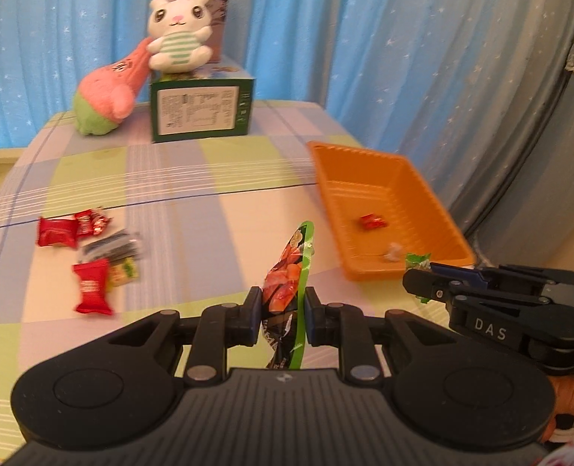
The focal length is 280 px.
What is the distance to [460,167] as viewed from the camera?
101.3 cm

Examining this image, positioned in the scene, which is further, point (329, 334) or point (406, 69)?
point (406, 69)

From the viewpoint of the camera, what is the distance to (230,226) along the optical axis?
387 millimetres

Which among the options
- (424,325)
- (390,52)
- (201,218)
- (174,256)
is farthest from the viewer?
(390,52)

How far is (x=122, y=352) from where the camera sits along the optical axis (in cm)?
6.2

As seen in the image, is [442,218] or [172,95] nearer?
[442,218]

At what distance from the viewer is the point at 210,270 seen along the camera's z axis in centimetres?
33.1

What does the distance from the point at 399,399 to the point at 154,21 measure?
60.4cm

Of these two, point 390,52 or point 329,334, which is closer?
point 329,334

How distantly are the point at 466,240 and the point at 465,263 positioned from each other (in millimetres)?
1184

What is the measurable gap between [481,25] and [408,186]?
0.80m

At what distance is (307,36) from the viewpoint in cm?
68.4

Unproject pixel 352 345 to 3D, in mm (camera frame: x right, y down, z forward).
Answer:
(19, 32, 75)

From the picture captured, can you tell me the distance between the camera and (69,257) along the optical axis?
11.25 inches

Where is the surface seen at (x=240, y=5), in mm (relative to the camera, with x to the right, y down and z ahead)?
(-119, -587, 540)

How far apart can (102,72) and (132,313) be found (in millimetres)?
504

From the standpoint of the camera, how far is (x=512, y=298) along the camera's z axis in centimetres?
11.3

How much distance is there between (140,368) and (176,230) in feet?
1.07

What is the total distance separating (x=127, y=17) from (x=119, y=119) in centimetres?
44.8

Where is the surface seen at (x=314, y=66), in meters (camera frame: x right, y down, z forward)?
(0.084, -0.501, 0.732)

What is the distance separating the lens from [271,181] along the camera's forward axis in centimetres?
47.4

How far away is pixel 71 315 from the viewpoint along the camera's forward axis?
23.8cm

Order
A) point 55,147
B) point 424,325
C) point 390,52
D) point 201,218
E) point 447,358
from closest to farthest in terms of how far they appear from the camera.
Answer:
1. point 447,358
2. point 424,325
3. point 201,218
4. point 55,147
5. point 390,52
